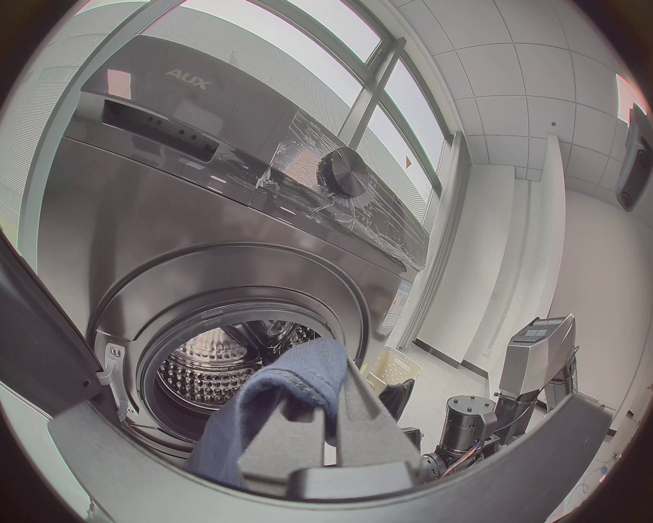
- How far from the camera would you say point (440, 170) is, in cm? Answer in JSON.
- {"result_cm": 184.8}
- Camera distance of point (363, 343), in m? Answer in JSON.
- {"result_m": 0.329}
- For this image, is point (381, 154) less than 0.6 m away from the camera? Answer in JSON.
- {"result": false}
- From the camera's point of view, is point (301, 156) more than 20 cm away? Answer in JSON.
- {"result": false}
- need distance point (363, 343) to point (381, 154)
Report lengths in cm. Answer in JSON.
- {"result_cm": 138.4}
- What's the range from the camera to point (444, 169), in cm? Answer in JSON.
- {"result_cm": 180.9}
